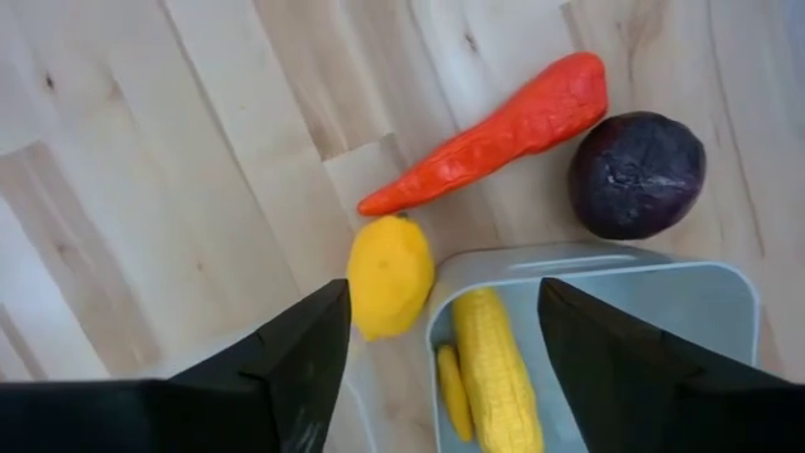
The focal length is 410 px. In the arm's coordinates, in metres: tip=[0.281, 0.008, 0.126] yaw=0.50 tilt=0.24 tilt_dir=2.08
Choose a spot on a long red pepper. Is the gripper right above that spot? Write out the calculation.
Long red pepper: pixel (489, 132)
Spot straight below the gripper: (427, 240)
Offset right in the image ≈ 0.030 m
Offset up in the image ≈ 0.054 m
Image right, in the arm's axes = (cos(yaw), sin(yaw)) = (cos(0.50), sin(0.50)) = (0.878, 0.479)
Image up, in the arm's axes = (-sin(yaw), cos(yaw)) = (-0.479, 0.878)
Move = offset right * image right + offset up * image up = 0.030 * (0.878, 0.479) + 0.054 * (-0.479, 0.878) = (0.000, 0.062) m
Target = tip + move = (0.281, 0.008) + (0.000, 0.062) = (0.281, 0.070) m
Distance to move = sqrt(0.000^2 + 0.062^2) = 0.062 m
Lined up (within 0.02 m)? 0.062 >= 0.02, so no
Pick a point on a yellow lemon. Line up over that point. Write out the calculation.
Yellow lemon: pixel (391, 273)
Spot straight below the gripper: (427, 240)
Offset right in the image ≈ -0.018 m
Offset up in the image ≈ -0.015 m
Image right, in the arm's axes = (cos(yaw), sin(yaw)) = (cos(0.50), sin(0.50)) = (0.878, 0.479)
Image up, in the arm's axes = (-sin(yaw), cos(yaw)) = (-0.479, 0.878)
Move = offset right * image right + offset up * image up = -0.018 * (0.878, 0.479) + (-0.015) * (-0.479, 0.878) = (-0.009, -0.022) m
Target = tip + move = (0.281, 0.008) + (-0.009, -0.022) = (0.272, -0.014) m
Distance to move = sqrt((-0.009)^2 + (-0.022)^2) = 0.024 m
Lined up to begin with (within 0.02 m)? 0.024 >= 0.02, so no
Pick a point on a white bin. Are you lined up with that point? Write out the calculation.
White bin: pixel (705, 283)
Spot straight below the gripper: (427, 240)
Offset right in the image ≈ 0.120 m
Offset up in the image ≈ -0.013 m
Image right, in the arm's axes = (cos(yaw), sin(yaw)) = (cos(0.50), sin(0.50)) = (0.878, 0.479)
Image up, in the arm's axes = (-sin(yaw), cos(yaw)) = (-0.479, 0.878)
Move = offset right * image right + offset up * image up = 0.120 * (0.878, 0.479) + (-0.013) * (-0.479, 0.878) = (0.112, 0.046) m
Target = tip + move = (0.281, 0.008) + (0.112, 0.046) = (0.393, 0.054) m
Distance to move = sqrt(0.112^2 + 0.046^2) = 0.121 m
Lined up (within 0.02 m)? 0.121 >= 0.02, so no
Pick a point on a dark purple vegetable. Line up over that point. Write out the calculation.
Dark purple vegetable: pixel (635, 175)
Spot straight below the gripper: (427, 240)
Offset right in the image ≈ 0.093 m
Offset up in the image ≈ 0.033 m
Image right, in the arm's axes = (cos(yaw), sin(yaw)) = (cos(0.50), sin(0.50)) = (0.878, 0.479)
Image up, in the arm's axes = (-sin(yaw), cos(yaw)) = (-0.479, 0.878)
Move = offset right * image right + offset up * image up = 0.093 * (0.878, 0.479) + 0.033 * (-0.479, 0.878) = (0.066, 0.074) m
Target = tip + move = (0.281, 0.008) + (0.066, 0.074) = (0.347, 0.082) m
Distance to move = sqrt(0.066^2 + 0.074^2) = 0.099 m
Lined up to begin with (within 0.02 m)? 0.099 >= 0.02, so no
